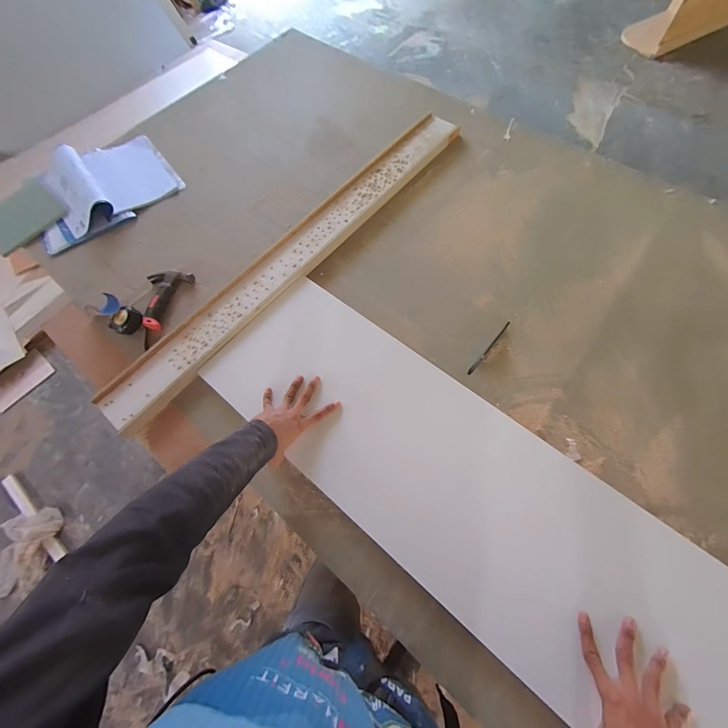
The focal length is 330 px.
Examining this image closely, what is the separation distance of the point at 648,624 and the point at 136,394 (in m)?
0.969

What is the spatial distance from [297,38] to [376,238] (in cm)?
89.3

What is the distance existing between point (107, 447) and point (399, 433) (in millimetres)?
1461

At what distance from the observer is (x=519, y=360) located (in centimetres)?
67.4

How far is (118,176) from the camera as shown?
0.887 meters

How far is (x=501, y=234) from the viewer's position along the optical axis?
0.793 meters

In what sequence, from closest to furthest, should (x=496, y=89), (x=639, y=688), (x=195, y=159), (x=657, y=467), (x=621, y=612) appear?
(x=639, y=688) < (x=621, y=612) < (x=657, y=467) < (x=195, y=159) < (x=496, y=89)

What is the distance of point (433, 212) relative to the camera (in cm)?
85.0

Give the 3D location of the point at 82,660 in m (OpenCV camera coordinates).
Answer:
(-0.194, 0.204, 0.225)

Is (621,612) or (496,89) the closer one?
(621,612)

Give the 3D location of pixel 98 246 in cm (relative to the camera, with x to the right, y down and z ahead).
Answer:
(-67.6, -30.0, 83.2)

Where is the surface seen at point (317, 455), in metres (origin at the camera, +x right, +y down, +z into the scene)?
(-0.086, 0.169, 0.605)

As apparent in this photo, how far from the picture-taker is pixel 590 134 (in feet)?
6.404

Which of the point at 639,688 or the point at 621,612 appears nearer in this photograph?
the point at 639,688

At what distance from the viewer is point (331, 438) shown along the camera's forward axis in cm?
61.7

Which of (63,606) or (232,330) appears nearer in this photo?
(63,606)

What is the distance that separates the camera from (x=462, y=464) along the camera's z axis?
0.577 meters

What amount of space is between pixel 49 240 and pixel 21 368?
47.17 inches

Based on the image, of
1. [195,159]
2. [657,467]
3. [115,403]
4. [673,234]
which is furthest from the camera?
[195,159]

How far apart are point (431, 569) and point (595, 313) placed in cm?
61.6

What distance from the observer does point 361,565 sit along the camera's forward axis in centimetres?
54.7

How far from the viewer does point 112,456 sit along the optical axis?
139.0cm

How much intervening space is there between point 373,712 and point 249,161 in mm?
1206
